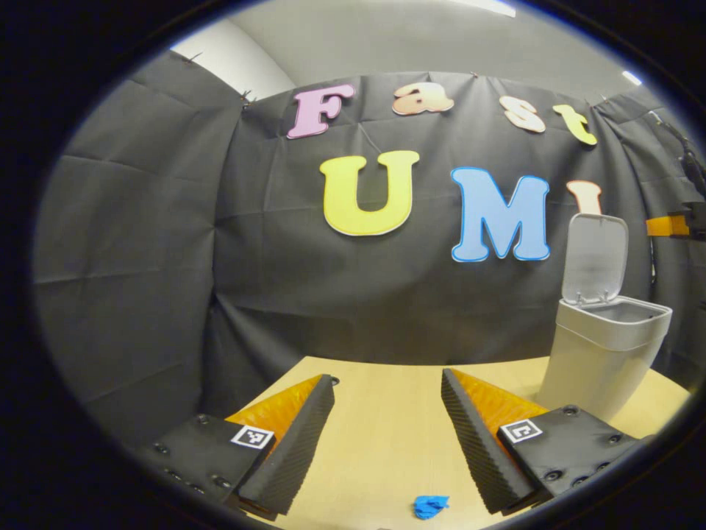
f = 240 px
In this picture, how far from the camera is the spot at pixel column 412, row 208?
Relative to the camera, the spot at pixel column 412, row 208 sits at a depth of 26.7 inches.
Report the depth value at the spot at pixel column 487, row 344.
Seen from the camera, the spot at pixel column 487, row 344 lies at a depth of 24.4 inches.
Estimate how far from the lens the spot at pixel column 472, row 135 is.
The spot at pixel column 472, row 135 appears at a camera distance of 24.5 inches.
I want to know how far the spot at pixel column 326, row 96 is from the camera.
The z-distance from the camera to the spot at pixel column 326, row 96 is 29.8 inches.
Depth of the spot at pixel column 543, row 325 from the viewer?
The spot at pixel column 543, row 325 appears at a camera distance of 22.2 inches.
